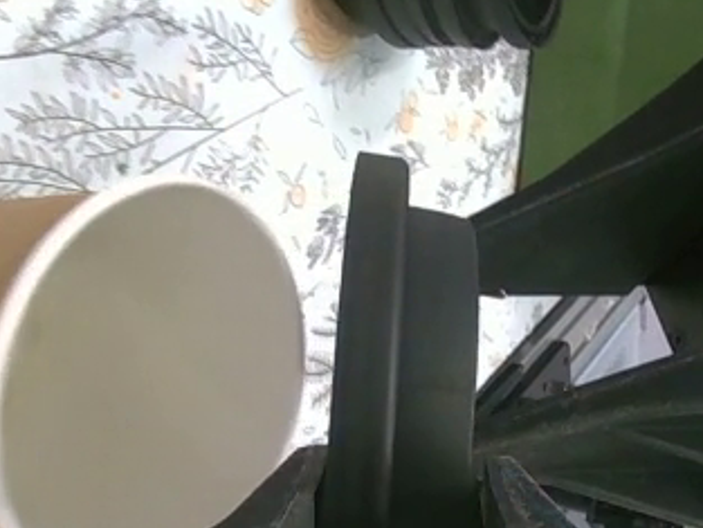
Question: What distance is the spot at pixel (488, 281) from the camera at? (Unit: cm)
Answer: The distance from the camera to the spot at pixel (488, 281) is 21.3 centimetres.

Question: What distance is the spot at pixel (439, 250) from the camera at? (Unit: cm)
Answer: The distance from the camera to the spot at pixel (439, 250) is 14.0 centimetres.

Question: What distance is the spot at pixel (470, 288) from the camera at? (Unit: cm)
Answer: The distance from the camera to the spot at pixel (470, 288) is 13.7 centimetres.

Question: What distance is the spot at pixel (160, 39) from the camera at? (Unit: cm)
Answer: The distance from the camera to the spot at pixel (160, 39) is 29.6 centimetres.

